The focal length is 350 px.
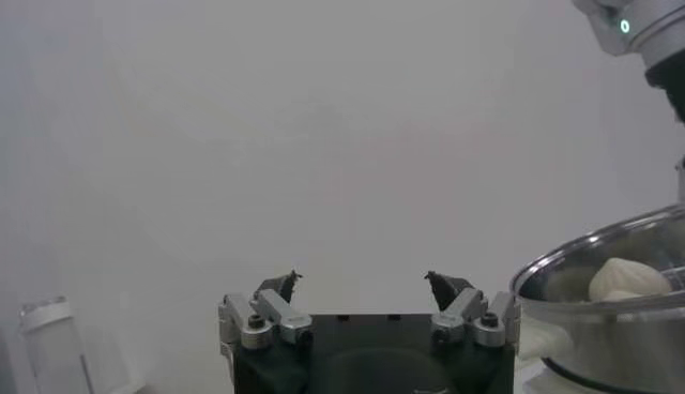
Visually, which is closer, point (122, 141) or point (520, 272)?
point (520, 272)

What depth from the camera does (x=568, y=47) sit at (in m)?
0.682

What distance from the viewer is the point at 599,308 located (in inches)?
10.39

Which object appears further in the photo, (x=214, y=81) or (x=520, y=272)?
(x=214, y=81)

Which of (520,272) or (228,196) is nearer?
(520,272)

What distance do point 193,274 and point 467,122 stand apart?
0.599 metres

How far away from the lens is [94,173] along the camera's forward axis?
2.214 feet

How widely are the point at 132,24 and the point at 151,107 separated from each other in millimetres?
168

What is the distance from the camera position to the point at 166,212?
670 mm

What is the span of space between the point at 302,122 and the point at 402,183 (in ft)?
0.733

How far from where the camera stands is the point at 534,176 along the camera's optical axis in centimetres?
67.8

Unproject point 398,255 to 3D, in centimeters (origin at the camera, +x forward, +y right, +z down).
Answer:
(66.5, 10.3, 10.7)

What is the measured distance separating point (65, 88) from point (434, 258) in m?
0.786

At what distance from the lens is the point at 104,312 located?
2.190ft

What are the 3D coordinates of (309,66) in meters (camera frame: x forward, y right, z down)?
(0.672, -0.065, -0.251)

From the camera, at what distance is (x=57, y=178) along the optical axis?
676 millimetres

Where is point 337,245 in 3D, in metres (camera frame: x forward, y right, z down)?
(0.666, -0.012, 0.089)

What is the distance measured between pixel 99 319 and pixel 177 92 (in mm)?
460

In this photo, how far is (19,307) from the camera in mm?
667

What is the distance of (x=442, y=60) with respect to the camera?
26.49 inches

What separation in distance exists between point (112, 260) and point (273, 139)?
1.267ft
